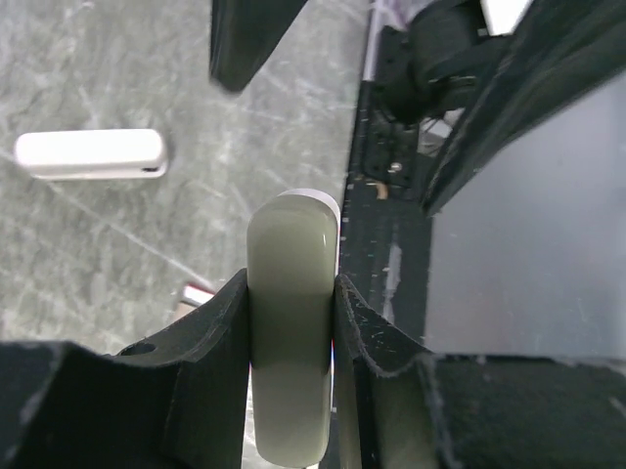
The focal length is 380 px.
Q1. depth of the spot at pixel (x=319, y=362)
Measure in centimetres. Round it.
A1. 13 cm from the camera.

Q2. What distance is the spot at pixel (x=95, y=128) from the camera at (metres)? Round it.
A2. Its depth is about 0.34 m.

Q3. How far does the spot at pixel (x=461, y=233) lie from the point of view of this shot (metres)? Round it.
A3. That's 0.47 m.

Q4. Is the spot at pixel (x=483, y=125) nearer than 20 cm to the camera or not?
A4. Yes.

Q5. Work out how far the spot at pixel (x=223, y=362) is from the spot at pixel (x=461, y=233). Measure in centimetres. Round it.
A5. Best guess: 43 cm.

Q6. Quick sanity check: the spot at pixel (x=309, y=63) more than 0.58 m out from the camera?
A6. No.

